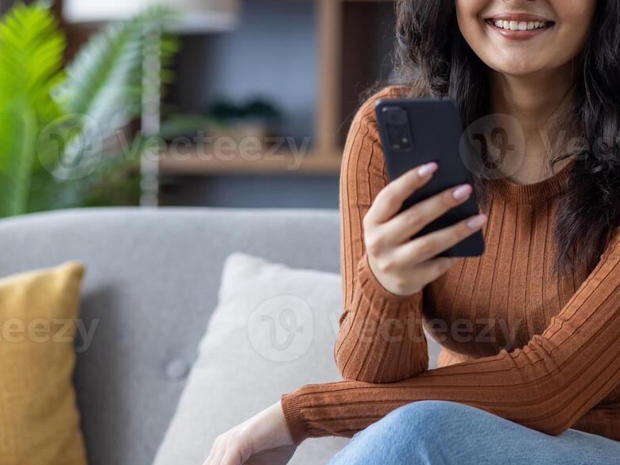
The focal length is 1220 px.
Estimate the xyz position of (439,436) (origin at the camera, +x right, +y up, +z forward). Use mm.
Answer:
(119, -187, 1131)

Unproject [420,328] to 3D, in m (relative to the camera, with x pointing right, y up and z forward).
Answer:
(0.12, -0.10, 1.31)

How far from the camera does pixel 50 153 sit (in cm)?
284

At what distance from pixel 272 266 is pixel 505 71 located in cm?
59

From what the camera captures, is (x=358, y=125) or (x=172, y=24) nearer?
(x=358, y=125)

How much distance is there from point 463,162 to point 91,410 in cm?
96

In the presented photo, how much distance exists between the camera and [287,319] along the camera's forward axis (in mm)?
1761

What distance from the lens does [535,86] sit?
1.47 m

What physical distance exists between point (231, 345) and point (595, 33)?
710mm

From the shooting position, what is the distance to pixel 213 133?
3.50 metres

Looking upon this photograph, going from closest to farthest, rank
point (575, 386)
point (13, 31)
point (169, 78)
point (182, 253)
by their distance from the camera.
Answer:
point (575, 386), point (182, 253), point (13, 31), point (169, 78)

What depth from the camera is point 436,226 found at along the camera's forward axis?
1196 millimetres

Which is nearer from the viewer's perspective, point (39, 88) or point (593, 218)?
point (593, 218)

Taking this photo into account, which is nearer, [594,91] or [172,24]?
[594,91]

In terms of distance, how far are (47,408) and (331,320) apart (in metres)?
0.45

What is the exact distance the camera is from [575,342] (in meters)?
1.27

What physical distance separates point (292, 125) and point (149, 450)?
1915 millimetres

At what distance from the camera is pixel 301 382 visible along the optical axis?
5.63 ft

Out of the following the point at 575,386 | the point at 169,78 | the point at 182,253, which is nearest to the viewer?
the point at 575,386

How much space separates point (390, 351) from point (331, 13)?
7.45 feet

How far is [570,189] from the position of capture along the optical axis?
4.58 ft

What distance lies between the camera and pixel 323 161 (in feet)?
11.2

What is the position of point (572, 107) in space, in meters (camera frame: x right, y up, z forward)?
(0.31, 0.15, 1.45)
